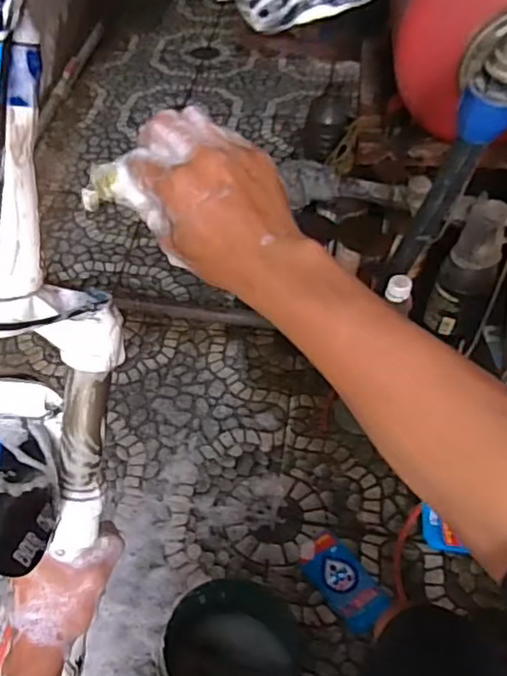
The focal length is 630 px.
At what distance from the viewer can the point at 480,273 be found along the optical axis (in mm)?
1128

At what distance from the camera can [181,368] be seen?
120.6cm

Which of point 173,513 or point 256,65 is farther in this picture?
point 256,65

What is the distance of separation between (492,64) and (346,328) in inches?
17.11

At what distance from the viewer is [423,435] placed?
381 millimetres

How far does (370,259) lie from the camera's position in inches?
50.84

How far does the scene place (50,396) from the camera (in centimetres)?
45.1

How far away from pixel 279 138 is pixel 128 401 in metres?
0.899

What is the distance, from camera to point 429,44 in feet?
3.357

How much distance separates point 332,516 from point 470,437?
68.5 centimetres

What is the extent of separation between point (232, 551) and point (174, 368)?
389mm

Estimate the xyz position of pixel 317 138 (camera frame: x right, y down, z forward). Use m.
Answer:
(0.113, -0.383, 1.347)

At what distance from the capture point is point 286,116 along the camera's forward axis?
5.926 feet

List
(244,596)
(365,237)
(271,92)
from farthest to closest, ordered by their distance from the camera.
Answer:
(271,92) > (365,237) > (244,596)

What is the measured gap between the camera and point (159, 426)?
1.115 metres

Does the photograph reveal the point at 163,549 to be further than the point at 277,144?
No

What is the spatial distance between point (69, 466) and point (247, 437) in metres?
0.681

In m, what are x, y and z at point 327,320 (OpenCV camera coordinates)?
(0.043, -0.007, 0.412)

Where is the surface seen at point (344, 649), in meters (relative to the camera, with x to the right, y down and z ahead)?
(0.127, 0.445, 0.864)

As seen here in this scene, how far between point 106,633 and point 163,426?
0.384 m

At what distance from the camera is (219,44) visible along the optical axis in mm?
2160

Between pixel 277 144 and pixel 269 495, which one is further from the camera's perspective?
pixel 277 144

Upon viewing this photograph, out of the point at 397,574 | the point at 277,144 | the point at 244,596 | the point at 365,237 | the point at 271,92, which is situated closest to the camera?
the point at 244,596
